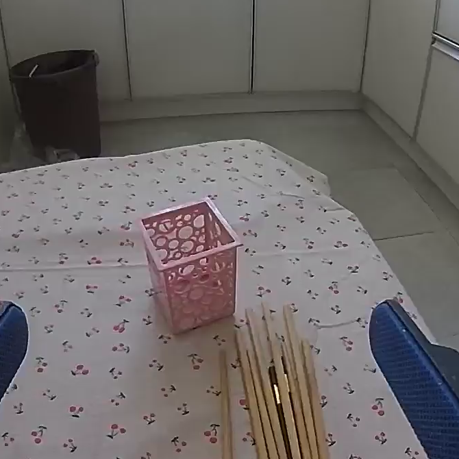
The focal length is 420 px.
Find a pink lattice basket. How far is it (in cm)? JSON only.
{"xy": [206, 287], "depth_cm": 37.8}
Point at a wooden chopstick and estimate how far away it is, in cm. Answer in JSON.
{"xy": [225, 392], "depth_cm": 34.1}
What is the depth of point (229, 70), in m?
1.33
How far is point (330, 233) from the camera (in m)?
0.52
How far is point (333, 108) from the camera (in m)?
1.44
